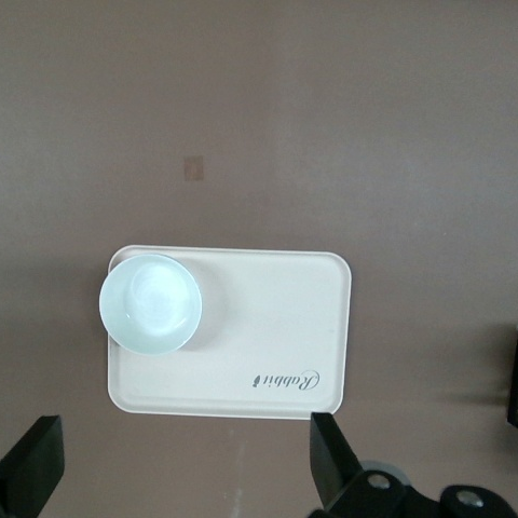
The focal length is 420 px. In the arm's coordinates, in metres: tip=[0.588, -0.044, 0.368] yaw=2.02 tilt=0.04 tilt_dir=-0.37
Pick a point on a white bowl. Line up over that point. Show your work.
White bowl: pixel (150, 299)
Spot straight below the gripper: (216, 278)
Gap right in the image ≈ -0.082 m
Gap up in the image ≈ -0.024 m
Image right, in the arm's axes = (cos(yaw), sin(yaw)) = (cos(2.02), sin(2.02)) = (-0.434, 0.901)
Image up, in the arm's axes = (-sin(yaw), cos(yaw)) = (-0.901, -0.434)
Move = gap right × image right + gap up × image up = -0.082 × (-0.434, 0.901) + (-0.024) × (-0.901, -0.434) = (0.057, -0.063) m
New position = tip + move = (0.588, -0.044) + (0.057, -0.063) = (0.645, -0.107) m
Length of the move = √(0.057² + (-0.063)²) = 0.085 m
Already lined up (within 0.02 m)? 0.085 ≥ 0.02, so no
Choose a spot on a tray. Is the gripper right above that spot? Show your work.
Tray: pixel (266, 353)
Spot straight below the gripper: (216, 278)
Gap right in the image ≈ 0.063 m
Gap up in the image ≈ -0.099 m
Image right, in the arm's axes = (cos(yaw), sin(yaw)) = (cos(2.02), sin(2.02)) = (-0.434, 0.901)
Image up, in the arm's axes = (-sin(yaw), cos(yaw)) = (-0.901, -0.434)
Move = gap right × image right + gap up × image up = 0.063 × (-0.434, 0.901) + (-0.099) × (-0.901, -0.434) = (0.062, 0.100) m
New position = tip + move = (0.588, -0.044) + (0.062, 0.100) = (0.650, 0.056) m
Length of the move = √(0.062² + 0.100²) = 0.118 m
Lined up (within 0.02 m)? 0.118 ≥ 0.02, so no
